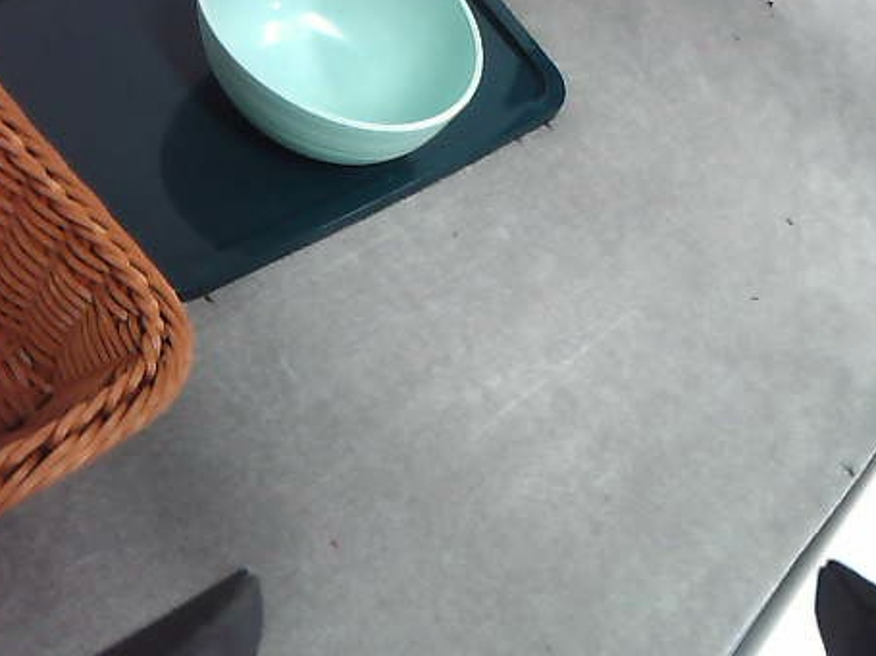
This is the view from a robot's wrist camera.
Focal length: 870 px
Q: Would moving the gripper 100 millimetres in its pointing direction leave it still before the wicker basket @ [51, 335]? Return a boolean.
A: True
Q: Relative to the TCP, is the tray @ [89, 33] off to the right? Return a boolean.
A: False
Q: Moving forward 210 millimetres along where it's aimed, does the hand stay short of the tray @ [89, 33]? Return a boolean.
A: True
Q: Exercise: find the lateral displacement from the fingertips to the wicker basket @ [51, 335]. Say it as you would aloud.
A: Left: one hundred sixty-six millimetres
Q: To point my fingers straight at the tray @ [89, 33], up or down in my image?
A: Up
